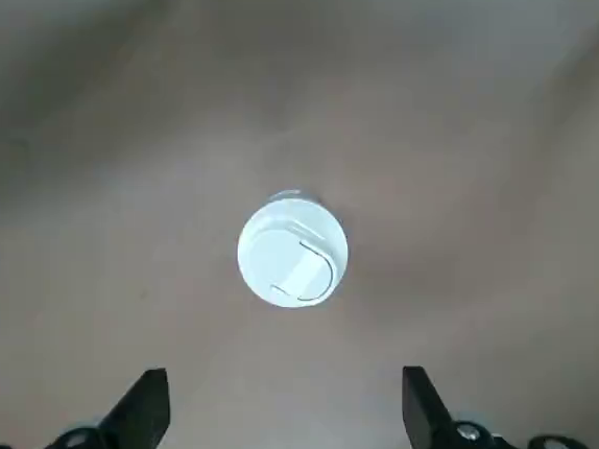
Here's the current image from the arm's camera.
For my depth test, please say which of pixel [526, 62] and the white cap at [291, 253] is the farther object.
=> pixel [526, 62]
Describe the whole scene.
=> A plain beige-grey surface with soft shadows fills the view, and a container with a round white lid sits near the centre. Two black gripper fingers reach in from the bottom left and bottom right corners.
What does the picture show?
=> A white round-capped container seen from above on a plain surface, with two black gripper fingers at the bottom edge.
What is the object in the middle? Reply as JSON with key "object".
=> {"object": "container with a round white cap"}
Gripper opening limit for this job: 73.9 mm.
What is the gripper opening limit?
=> The gripper opening limit is 73.9 mm.
